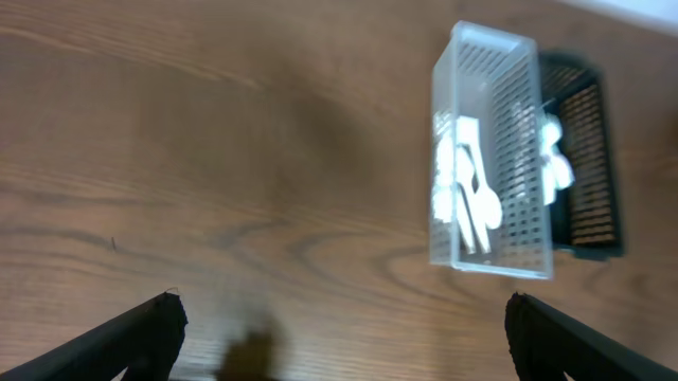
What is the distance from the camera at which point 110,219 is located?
400 millimetres

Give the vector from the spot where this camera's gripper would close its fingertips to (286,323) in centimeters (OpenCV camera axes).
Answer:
(-6.4, 12.4, 31.3)

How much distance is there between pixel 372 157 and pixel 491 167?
189 millimetres

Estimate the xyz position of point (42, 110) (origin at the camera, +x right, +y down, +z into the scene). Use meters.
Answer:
(-0.366, -0.099, 0.417)

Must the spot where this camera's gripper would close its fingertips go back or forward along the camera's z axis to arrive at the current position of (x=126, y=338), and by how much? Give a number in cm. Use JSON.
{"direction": "back", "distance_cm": 2.3}

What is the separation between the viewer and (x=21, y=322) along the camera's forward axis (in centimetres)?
35.6

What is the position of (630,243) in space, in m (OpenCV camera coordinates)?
(0.463, 0.085, 0.544)

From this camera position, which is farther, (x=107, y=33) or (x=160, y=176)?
(x=107, y=33)

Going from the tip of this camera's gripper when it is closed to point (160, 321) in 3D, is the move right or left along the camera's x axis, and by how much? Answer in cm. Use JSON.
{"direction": "left", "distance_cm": 4.4}

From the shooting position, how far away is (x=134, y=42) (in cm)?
46.5

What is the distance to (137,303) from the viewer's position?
0.382 metres

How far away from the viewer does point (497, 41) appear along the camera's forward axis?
48.8 centimetres

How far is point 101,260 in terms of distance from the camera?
1.267 feet

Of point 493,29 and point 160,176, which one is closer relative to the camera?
point 160,176

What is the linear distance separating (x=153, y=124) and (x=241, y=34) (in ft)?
0.601

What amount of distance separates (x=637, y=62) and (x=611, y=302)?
0.476 m

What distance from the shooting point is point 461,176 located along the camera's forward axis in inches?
20.11

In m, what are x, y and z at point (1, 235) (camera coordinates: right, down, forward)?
(-0.372, 0.049, 0.373)

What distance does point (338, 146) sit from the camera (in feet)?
1.592

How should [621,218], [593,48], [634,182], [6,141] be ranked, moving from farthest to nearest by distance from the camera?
[593,48] > [634,182] > [621,218] > [6,141]

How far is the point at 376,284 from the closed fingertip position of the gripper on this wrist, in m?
0.362

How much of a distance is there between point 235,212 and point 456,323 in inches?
12.61

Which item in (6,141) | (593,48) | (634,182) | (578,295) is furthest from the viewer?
(593,48)

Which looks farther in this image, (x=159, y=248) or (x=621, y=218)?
(x=621, y=218)

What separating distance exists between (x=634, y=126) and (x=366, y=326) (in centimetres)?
60.5

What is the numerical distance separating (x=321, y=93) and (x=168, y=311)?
1.472 ft

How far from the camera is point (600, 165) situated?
0.489 meters
